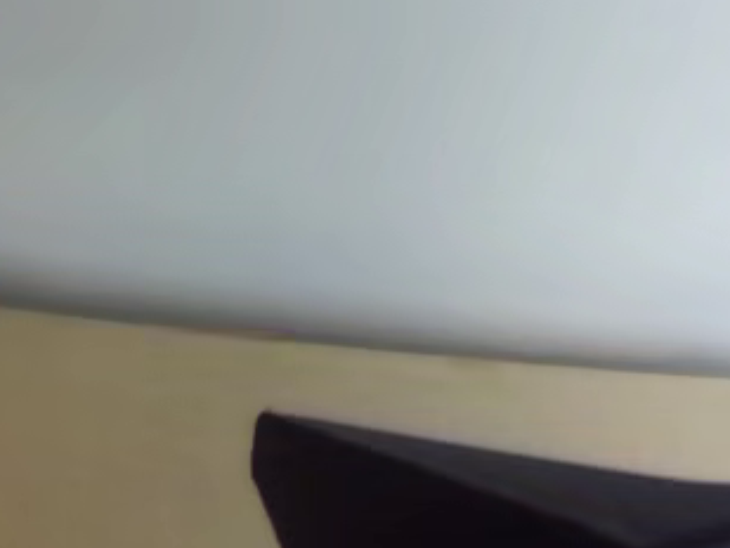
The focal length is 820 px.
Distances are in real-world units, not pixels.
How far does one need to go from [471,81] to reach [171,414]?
0.34 meters

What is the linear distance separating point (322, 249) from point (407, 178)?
0.09 meters

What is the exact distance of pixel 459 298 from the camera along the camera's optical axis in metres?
0.74

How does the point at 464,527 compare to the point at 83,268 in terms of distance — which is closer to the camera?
the point at 464,527

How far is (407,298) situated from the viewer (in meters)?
0.73

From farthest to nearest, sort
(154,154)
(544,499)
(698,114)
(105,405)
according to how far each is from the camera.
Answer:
(698,114), (154,154), (105,405), (544,499)

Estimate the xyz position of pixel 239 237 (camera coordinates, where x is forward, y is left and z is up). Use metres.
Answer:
(0.654, 0.101, 0.029)

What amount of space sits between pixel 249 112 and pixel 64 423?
268 millimetres

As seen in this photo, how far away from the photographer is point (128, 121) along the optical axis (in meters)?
0.57

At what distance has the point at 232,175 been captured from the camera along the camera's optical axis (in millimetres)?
622

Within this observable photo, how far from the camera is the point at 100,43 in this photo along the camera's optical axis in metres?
0.54

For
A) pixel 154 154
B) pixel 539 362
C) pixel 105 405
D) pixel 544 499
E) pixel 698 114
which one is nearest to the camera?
pixel 544 499

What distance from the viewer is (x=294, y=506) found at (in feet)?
0.34

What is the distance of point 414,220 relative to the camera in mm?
685

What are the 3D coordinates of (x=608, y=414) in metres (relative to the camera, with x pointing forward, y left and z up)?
(0.658, -0.212, -0.113)

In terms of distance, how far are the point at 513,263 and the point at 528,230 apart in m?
0.03

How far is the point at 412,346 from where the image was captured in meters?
0.76

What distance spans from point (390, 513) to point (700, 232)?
784 mm

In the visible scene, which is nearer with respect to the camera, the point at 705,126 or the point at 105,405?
the point at 105,405

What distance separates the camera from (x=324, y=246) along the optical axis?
0.68m

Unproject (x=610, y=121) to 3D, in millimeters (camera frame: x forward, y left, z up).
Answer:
(686, -223, 122)

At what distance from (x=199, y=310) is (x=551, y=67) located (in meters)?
0.36

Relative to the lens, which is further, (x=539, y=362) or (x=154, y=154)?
(x=539, y=362)
